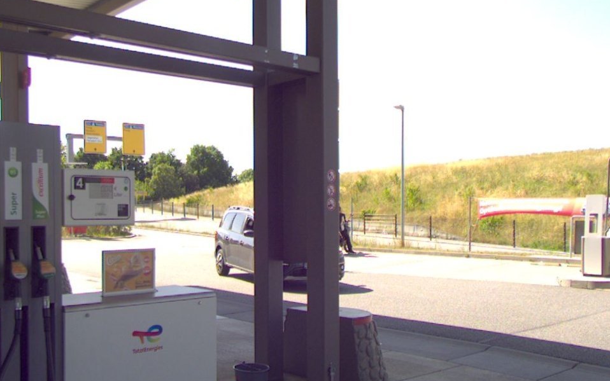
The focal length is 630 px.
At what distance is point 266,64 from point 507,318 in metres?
5.98

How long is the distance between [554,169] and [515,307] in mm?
42445

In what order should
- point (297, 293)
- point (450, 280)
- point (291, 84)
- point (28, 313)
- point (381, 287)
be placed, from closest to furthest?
point (291, 84) → point (28, 313) → point (297, 293) → point (381, 287) → point (450, 280)

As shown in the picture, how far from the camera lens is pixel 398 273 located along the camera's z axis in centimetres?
1606

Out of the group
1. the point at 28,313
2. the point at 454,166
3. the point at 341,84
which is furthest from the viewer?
the point at 454,166

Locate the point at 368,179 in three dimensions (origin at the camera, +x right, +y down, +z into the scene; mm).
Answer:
(5700, -972, 59367)

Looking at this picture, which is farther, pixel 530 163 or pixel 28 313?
pixel 530 163

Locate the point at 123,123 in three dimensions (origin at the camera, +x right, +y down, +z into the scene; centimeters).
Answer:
(-1749, -620, 5945)

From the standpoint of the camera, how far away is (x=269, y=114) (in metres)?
5.74

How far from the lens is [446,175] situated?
5571cm

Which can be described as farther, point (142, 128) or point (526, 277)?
point (142, 128)

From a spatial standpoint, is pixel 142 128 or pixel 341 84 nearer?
pixel 341 84

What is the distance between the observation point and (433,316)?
30.8ft

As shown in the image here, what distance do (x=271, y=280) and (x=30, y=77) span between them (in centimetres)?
657

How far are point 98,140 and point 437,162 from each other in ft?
105

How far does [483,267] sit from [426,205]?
33005 mm

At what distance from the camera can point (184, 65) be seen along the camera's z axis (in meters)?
5.11

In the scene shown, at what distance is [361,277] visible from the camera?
49.2ft

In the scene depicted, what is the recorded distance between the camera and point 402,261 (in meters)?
19.1

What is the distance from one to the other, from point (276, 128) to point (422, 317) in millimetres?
4648

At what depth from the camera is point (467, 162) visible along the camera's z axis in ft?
199

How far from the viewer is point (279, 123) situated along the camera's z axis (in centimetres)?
580

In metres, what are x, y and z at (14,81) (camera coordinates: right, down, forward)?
(-4.87, -1.77, 10.25)
